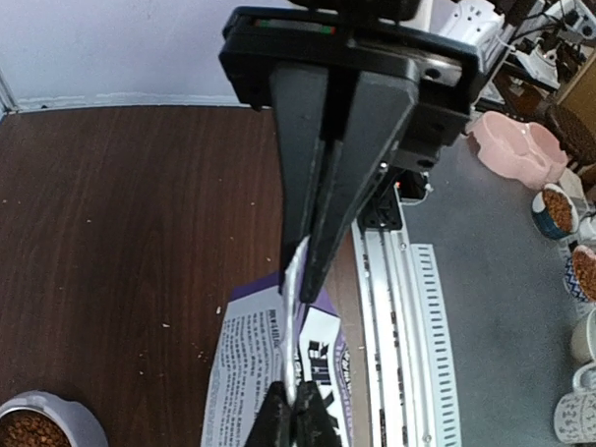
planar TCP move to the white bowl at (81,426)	Left 9 inches, down 9 inches
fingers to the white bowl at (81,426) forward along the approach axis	3 inches
